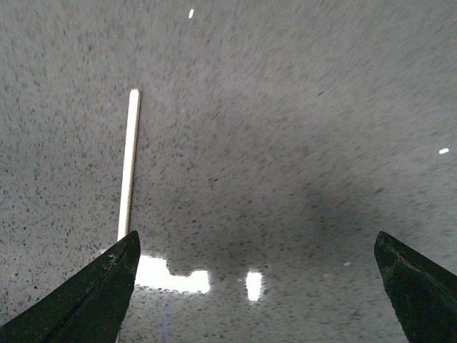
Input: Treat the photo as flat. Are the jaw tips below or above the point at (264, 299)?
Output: above
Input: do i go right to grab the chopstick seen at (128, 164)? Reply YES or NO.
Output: NO
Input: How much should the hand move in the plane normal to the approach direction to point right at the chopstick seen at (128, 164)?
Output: left by 8.4 cm, down by 3.1 cm
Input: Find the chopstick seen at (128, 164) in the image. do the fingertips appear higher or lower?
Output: lower
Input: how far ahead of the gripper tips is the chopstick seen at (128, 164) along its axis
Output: 11.3 cm
